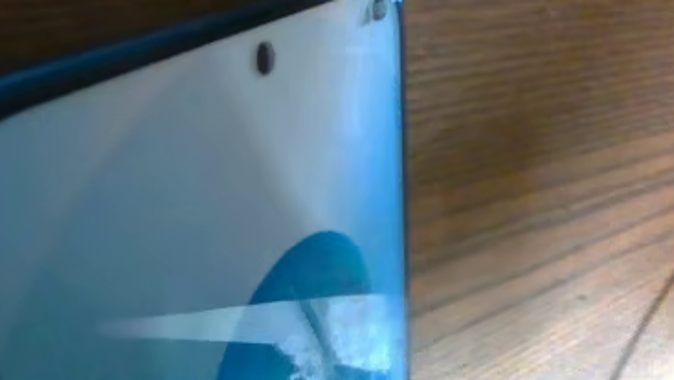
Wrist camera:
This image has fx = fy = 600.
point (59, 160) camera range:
6.6 cm
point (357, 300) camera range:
10.2 cm
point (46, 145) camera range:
6.5 cm
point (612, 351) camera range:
19.3 cm
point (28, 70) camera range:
7.0 cm
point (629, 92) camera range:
15.1 cm
